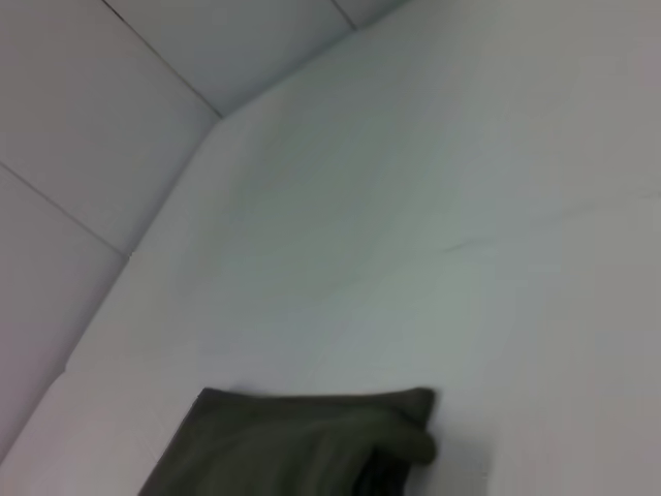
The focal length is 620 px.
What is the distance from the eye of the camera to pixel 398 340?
45.1 centimetres

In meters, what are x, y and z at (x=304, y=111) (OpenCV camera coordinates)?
(-0.049, -0.212, 0.957)

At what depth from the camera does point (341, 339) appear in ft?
1.635

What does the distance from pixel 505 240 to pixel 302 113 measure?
57.2cm

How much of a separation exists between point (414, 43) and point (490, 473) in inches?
24.84

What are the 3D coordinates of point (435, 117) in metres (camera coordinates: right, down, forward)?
(0.102, -0.137, 0.647)

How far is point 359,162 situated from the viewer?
2.288ft

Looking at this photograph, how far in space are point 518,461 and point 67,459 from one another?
0.585 m

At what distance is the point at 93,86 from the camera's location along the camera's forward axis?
3.630 ft

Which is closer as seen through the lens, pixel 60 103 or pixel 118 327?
pixel 118 327

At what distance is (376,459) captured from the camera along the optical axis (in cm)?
36.8

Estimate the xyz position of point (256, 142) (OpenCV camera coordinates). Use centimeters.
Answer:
(-12.9, -17.5, 101.4)

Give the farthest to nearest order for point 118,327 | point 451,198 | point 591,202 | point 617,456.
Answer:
point 118,327 → point 451,198 → point 591,202 → point 617,456

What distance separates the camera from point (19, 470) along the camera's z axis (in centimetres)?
80.7

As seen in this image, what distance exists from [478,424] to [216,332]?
14.58 inches

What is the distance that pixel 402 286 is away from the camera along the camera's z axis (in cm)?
49.1

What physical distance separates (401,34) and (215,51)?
0.428m

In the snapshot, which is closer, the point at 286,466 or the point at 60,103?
the point at 286,466

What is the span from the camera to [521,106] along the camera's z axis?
54.9 cm

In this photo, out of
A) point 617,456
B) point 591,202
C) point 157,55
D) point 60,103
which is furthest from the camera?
point 157,55

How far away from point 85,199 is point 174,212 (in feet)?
0.475

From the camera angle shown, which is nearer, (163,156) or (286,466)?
(286,466)

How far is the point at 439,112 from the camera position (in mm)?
647
